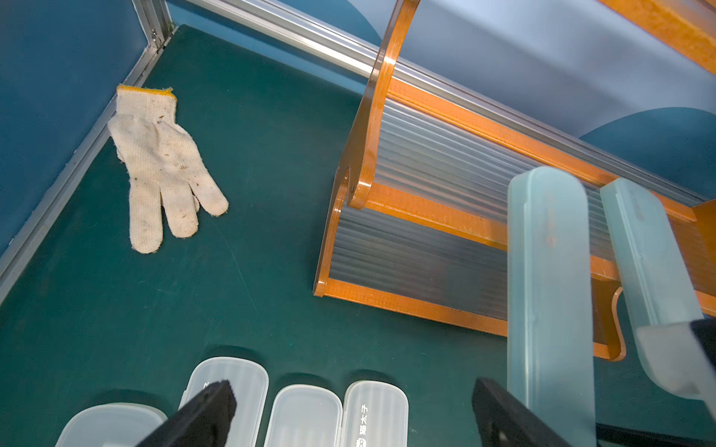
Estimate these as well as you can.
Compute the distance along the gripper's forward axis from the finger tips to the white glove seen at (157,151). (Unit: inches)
10.1
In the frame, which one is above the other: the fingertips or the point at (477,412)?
the fingertips
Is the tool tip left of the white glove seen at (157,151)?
no
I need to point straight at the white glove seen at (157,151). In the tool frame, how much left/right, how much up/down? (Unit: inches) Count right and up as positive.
-9.4, 1.7
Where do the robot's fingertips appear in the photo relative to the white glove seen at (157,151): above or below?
below
